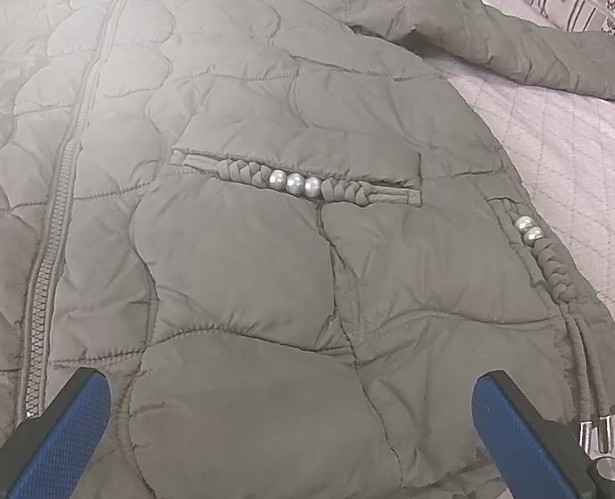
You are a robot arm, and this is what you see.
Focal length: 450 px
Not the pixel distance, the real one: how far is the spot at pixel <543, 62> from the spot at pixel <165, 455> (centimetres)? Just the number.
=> 51.7
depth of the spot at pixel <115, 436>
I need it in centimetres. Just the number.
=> 14.0
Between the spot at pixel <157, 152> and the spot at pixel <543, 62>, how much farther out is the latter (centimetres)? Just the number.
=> 17.8
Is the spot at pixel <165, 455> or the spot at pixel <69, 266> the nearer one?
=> spot at pixel <165, 455>
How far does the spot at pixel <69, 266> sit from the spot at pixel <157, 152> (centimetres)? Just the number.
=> 9.0
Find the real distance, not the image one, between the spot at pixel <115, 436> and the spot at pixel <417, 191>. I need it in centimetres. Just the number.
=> 19.9
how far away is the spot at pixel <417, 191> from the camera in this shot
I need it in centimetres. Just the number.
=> 24.9
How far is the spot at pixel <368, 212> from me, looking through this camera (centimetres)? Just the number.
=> 23.5
